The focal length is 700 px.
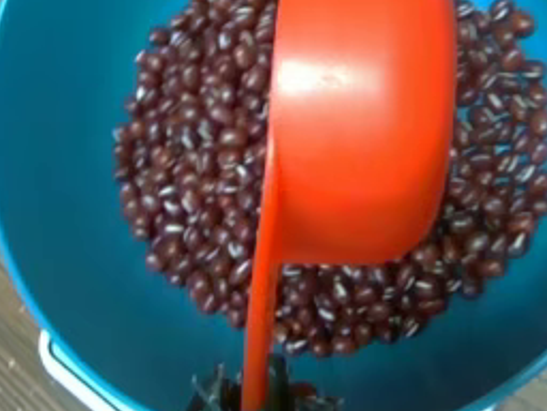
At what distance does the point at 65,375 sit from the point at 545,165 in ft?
0.62

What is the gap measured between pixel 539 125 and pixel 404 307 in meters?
0.06

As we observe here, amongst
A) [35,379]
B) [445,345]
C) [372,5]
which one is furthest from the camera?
[35,379]

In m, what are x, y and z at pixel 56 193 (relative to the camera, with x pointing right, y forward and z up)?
(-0.061, 0.196, 0.004)

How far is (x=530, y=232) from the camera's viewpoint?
0.603 ft

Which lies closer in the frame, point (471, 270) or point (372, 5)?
point (372, 5)

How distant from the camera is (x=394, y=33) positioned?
0.351 feet

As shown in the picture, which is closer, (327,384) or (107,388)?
(107,388)

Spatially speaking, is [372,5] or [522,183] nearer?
[372,5]

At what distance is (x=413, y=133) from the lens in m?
0.11

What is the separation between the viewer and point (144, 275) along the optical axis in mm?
205

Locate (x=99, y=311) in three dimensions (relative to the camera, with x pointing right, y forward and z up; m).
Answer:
(-0.045, 0.183, -0.027)

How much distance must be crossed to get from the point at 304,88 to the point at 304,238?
0.086 feet

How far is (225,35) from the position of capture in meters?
0.21

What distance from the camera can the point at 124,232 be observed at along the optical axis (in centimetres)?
21.0

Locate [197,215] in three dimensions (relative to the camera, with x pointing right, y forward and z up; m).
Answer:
(-0.022, 0.202, -0.003)

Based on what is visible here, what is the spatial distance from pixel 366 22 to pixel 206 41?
117 millimetres

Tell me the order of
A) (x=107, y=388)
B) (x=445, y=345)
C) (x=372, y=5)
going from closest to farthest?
(x=372, y=5), (x=107, y=388), (x=445, y=345)

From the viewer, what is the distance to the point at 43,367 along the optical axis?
0.950ft

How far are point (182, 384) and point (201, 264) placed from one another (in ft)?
0.13

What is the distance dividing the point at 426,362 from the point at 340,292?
0.03 metres

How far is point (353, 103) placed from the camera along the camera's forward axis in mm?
106

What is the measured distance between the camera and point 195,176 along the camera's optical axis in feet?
0.67
